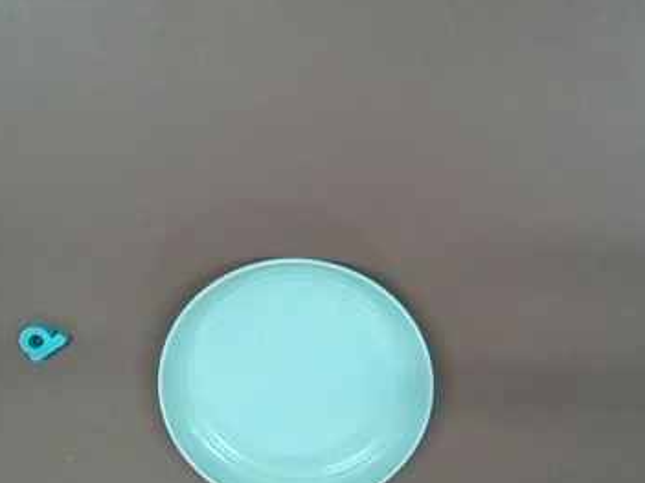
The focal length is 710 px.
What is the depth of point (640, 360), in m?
0.534
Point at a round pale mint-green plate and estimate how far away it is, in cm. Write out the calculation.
Location: (294, 371)
Edge pixels: (158, 384), (432, 384)
Span in the image = 432 − 158 = 274 px
Actual span ≈ 19.7 cm
Depth = focal length × actual span / span in the image = 710 × 19.7 / 274 = 51.0 cm
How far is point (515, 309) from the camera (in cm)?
52.2
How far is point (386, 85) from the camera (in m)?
0.473
